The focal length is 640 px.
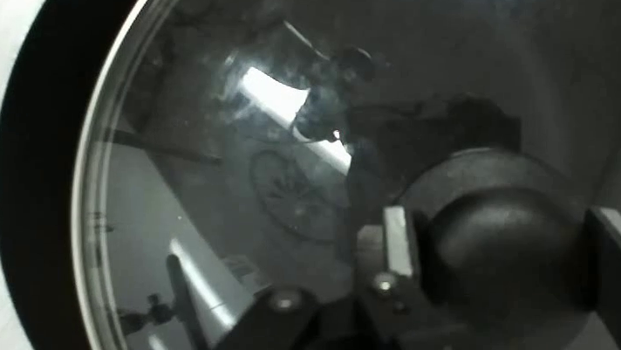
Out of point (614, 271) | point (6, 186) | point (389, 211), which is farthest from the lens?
point (6, 186)

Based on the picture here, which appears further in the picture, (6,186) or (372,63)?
(6,186)

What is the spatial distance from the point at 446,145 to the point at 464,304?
0.068 meters

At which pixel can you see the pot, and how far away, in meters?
[43,125], 0.225 meters

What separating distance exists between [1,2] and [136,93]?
0.495 feet

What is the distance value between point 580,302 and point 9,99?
0.616 ft

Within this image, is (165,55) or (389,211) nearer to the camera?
(389,211)

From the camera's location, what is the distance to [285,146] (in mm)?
213

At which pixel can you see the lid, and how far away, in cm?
[431, 37], 20.3 cm

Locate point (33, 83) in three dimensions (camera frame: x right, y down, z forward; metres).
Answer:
(-0.090, -0.030, 0.222)

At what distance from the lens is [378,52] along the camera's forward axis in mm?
206

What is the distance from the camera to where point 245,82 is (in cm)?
21.2

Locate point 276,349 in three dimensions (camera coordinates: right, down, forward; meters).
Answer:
(-0.005, 0.029, 0.107)

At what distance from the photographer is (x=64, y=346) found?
0.234m

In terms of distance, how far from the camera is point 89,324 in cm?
22.0

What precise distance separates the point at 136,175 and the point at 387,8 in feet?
0.325

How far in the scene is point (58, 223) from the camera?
23.0 centimetres

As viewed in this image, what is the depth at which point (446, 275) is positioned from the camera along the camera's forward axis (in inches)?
6.07

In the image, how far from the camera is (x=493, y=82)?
0.203 meters
